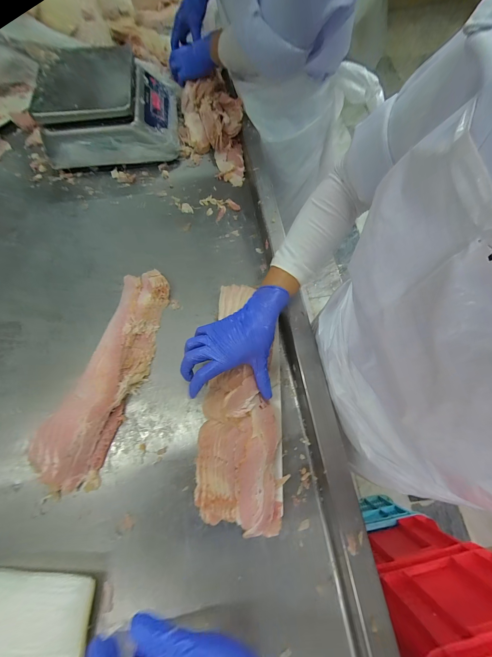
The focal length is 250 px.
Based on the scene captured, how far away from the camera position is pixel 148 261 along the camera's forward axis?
1.580ft

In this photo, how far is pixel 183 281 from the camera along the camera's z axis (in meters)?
0.46

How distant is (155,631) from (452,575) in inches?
28.11

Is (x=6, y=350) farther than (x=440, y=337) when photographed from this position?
Yes

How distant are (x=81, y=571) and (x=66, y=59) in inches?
35.10

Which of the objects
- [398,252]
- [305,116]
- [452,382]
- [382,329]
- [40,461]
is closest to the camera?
[452,382]

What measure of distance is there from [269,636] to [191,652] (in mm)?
207

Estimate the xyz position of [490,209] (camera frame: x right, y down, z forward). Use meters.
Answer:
(0.105, -0.051, 0.109)

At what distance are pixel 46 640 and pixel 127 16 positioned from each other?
1.30 meters

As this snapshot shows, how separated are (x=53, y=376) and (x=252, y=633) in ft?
1.46

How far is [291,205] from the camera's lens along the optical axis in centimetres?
71.5

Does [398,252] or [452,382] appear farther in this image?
[398,252]

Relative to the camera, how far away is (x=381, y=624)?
27.5 centimetres

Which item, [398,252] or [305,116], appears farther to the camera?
[305,116]

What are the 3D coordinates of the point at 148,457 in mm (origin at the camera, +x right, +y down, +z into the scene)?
(-141, 185, 362)

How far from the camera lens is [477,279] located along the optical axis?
128 mm

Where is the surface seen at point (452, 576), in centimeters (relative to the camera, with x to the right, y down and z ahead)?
(45.0, 54.1, 54.9)

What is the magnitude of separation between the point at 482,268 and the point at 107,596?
0.49m

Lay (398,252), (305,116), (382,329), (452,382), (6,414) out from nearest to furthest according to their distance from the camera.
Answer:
(452,382) < (398,252) < (382,329) < (6,414) < (305,116)

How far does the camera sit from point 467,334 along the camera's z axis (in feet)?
0.45

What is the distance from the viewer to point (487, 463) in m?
0.14

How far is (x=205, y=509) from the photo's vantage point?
318 millimetres

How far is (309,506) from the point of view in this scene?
1.130 ft
